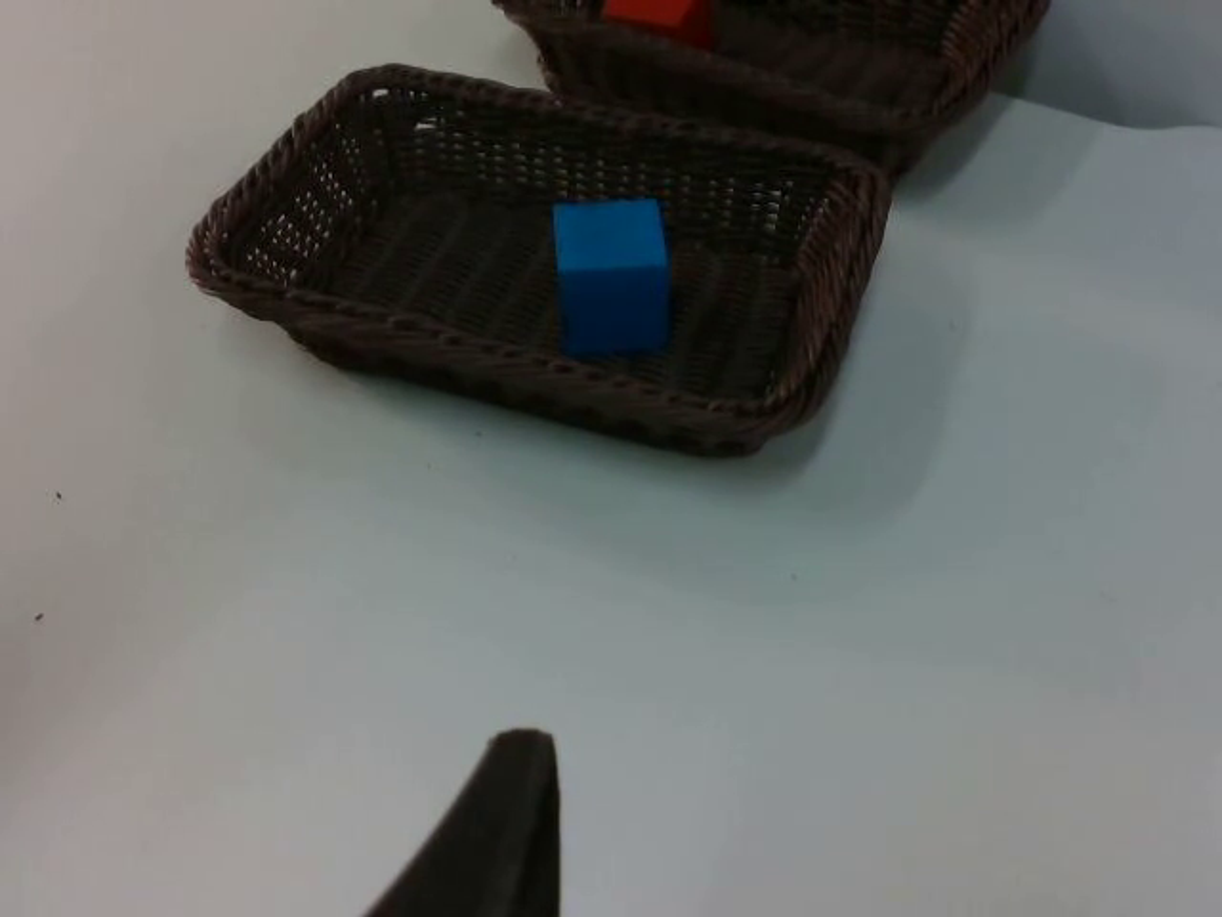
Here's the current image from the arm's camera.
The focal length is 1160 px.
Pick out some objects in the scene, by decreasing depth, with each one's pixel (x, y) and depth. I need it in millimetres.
1. dark brown wicker basket: [879, 81]; 695 mm
2. dark brown wicker basket: [401, 224]; 612 mm
3. blue cube: [611, 258]; 511 mm

